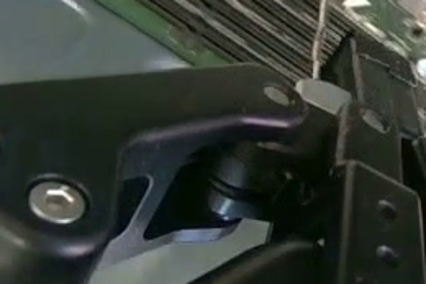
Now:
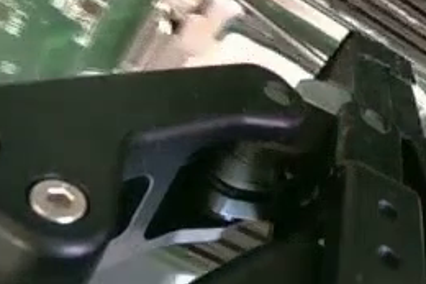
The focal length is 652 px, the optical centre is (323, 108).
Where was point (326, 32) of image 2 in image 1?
out of view
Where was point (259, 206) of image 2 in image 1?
on the gripper
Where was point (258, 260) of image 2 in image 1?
on the gripper
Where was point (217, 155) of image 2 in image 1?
on the gripper
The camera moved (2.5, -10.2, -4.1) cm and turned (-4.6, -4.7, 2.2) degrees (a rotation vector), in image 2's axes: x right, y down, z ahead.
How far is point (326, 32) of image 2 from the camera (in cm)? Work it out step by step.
In image 1: out of view, so can't triangulate
Estimated depth ≈ 20.5 cm
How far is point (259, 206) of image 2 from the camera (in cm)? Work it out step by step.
In image 1: it moves with the camera, so can't triangulate
Estimated depth ≈ 11.4 cm
